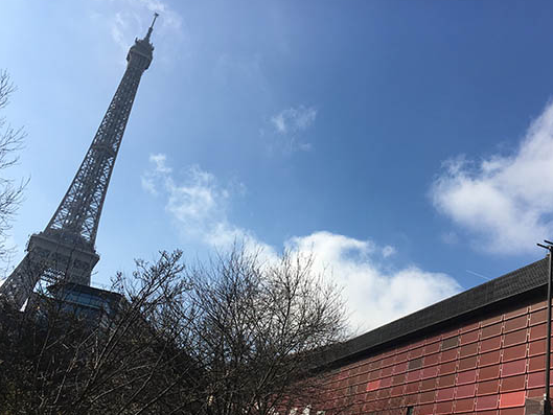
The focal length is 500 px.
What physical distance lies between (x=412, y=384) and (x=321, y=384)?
1426cm

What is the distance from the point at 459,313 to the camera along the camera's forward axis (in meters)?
26.2

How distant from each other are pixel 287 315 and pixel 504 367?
1320 centimetres

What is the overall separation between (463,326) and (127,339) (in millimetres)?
21775

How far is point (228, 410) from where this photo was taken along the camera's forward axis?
41.5 ft

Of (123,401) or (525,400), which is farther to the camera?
(525,400)

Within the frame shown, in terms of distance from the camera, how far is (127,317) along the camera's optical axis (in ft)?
23.8

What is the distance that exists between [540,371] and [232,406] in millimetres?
14058

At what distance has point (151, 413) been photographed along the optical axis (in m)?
11.1

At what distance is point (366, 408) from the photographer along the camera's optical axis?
99.0 ft

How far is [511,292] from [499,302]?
3.23 feet

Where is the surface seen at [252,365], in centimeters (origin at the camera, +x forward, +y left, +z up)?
(1313, 63, -416)

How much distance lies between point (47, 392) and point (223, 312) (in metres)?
5.97

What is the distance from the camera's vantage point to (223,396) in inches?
489

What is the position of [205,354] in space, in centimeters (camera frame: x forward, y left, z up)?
(1360, 192, -400)

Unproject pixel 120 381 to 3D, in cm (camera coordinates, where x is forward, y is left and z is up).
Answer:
(1016, 313, -350)

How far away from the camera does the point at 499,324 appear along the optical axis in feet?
77.5

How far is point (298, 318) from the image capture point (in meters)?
14.3

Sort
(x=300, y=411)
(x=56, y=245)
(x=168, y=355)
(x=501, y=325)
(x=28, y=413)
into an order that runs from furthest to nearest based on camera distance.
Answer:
1. (x=56, y=245)
2. (x=501, y=325)
3. (x=300, y=411)
4. (x=168, y=355)
5. (x=28, y=413)

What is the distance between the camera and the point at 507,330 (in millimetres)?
22903

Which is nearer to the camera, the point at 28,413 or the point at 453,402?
the point at 28,413

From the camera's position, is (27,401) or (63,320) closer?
(27,401)

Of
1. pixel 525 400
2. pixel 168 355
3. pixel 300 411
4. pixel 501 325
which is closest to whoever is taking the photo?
pixel 168 355
